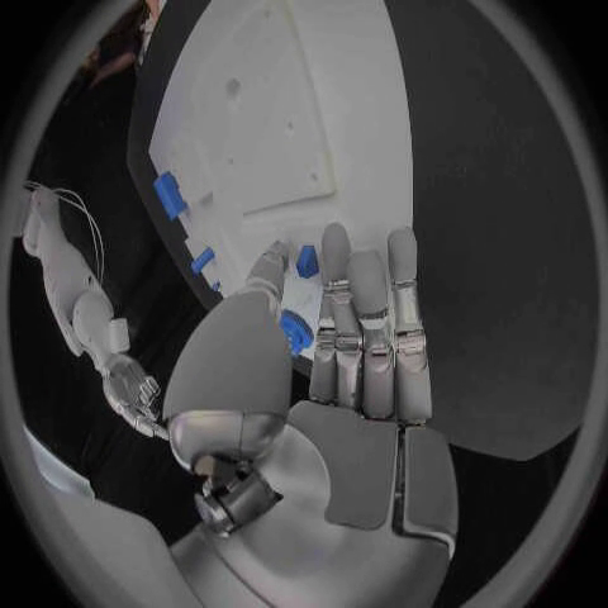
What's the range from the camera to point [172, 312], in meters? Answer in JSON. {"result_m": 1.022}
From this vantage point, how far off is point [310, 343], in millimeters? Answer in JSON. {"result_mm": 244}
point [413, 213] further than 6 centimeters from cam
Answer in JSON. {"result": true}
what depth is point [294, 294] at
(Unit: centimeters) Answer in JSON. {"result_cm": 21.0}
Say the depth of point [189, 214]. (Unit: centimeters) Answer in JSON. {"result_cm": 24.4}
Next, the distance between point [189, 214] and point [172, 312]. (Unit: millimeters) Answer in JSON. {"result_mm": 1100}
